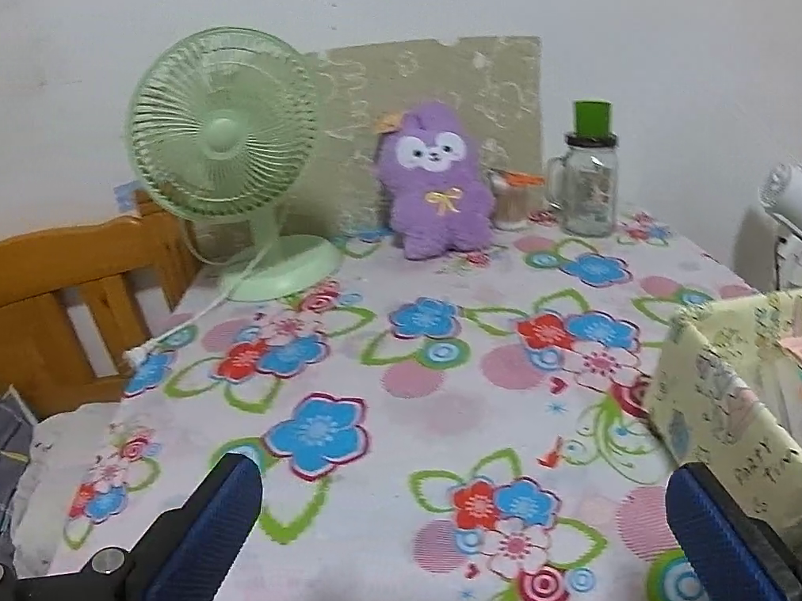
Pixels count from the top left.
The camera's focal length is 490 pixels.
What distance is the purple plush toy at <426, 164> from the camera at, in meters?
About 0.611 m.
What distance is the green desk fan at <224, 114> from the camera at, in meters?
About 0.413 m.
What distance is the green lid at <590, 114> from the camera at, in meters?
About 0.591 m.
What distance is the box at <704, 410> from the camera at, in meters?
About 0.258 m.
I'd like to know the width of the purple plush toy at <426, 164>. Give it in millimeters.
About 122 mm.
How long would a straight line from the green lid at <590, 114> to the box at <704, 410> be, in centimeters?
About 46.6 cm.
